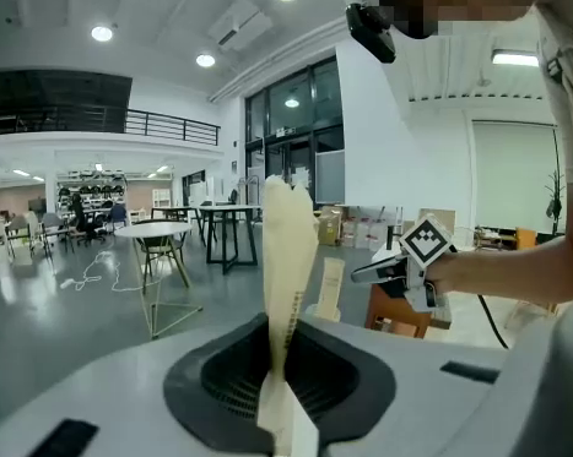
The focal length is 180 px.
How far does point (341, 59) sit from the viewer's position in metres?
3.236

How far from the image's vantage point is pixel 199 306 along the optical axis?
130.4 cm

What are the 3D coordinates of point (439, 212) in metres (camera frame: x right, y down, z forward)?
(2.690, -0.261, 2.778)

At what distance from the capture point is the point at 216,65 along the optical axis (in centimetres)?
462.7

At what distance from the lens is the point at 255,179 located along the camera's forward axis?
5708 mm

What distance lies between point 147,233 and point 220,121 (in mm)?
6955

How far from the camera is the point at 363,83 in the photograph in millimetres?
3115

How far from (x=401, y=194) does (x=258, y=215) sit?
4.182m

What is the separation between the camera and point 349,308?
4.815 ft

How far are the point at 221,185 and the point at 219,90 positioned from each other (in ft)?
12.165

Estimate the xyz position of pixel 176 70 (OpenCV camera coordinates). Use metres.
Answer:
(-3.532, -5.248, 4.304)

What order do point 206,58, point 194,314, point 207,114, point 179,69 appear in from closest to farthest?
point 194,314 → point 206,58 → point 179,69 → point 207,114

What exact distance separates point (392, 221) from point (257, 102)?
5660 millimetres

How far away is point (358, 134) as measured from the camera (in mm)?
3437

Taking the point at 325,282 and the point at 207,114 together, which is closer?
the point at 325,282

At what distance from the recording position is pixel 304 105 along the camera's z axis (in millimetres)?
4490

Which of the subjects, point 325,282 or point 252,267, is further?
point 252,267

